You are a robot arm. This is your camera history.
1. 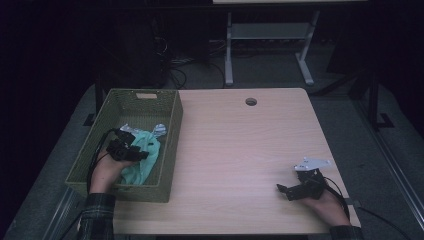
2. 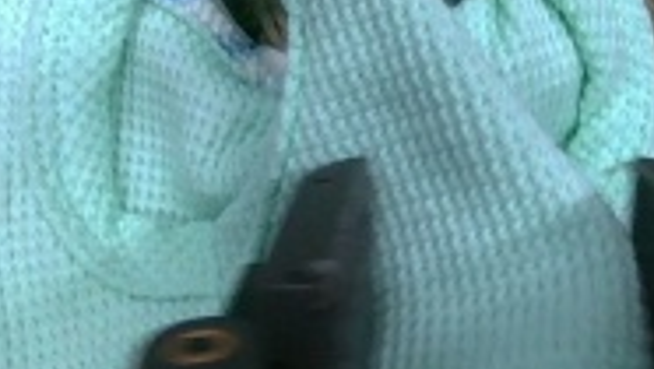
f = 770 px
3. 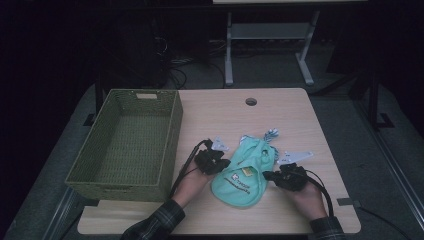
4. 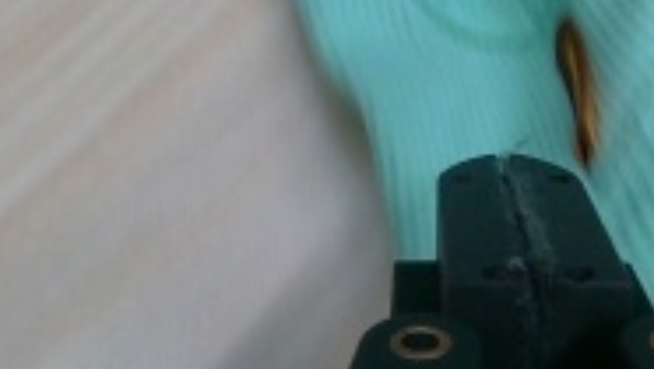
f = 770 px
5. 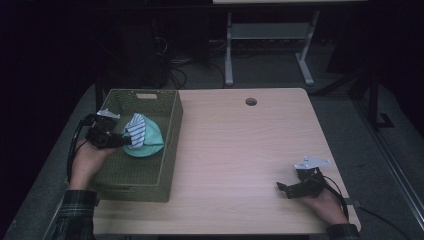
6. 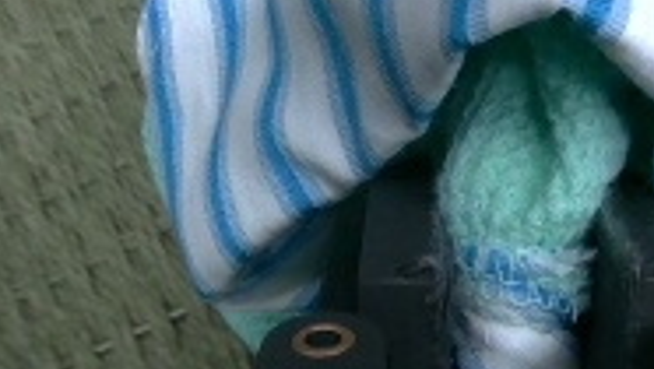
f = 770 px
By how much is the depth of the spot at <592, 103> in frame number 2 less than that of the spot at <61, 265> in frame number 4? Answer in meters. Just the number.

0.041

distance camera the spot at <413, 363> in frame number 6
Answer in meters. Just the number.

0.077

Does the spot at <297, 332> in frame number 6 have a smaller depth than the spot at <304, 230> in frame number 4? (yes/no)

yes

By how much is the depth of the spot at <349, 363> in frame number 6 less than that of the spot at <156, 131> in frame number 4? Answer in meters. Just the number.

0.098

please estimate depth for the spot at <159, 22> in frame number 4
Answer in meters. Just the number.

0.177

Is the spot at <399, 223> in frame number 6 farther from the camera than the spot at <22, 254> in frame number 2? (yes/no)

no

